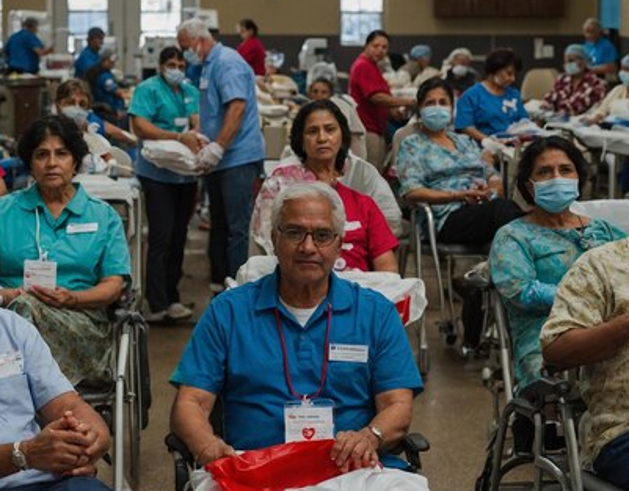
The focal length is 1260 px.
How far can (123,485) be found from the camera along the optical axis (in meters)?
3.43

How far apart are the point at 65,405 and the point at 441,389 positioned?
9.95 feet

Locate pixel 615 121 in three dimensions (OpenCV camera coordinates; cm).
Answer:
(218, -90, 926)

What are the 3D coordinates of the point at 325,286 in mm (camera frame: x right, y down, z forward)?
(26, 99, 3072)

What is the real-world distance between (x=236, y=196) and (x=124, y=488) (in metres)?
3.46

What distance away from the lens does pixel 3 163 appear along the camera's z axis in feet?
25.3

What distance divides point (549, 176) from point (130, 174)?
10.6 feet

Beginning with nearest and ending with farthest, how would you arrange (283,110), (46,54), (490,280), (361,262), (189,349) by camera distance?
(189,349) < (490,280) < (361,262) < (283,110) < (46,54)

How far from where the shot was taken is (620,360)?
3.11 metres

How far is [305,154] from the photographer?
4.95 metres

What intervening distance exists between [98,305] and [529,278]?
1.37 meters

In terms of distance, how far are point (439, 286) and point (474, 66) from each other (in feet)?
40.5

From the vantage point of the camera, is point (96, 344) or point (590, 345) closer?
point (590, 345)

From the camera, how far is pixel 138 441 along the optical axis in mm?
4304

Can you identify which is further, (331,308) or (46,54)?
(46,54)

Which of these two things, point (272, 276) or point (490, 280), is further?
point (490, 280)

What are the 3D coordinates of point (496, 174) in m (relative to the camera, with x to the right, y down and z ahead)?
(0.93, -0.36, 6.50)

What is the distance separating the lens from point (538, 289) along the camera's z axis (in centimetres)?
371

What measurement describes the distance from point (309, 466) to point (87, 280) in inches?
68.5

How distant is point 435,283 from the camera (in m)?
7.76

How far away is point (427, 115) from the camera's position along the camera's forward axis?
635cm

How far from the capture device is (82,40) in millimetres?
17951

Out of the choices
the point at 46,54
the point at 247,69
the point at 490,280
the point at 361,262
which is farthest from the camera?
the point at 46,54
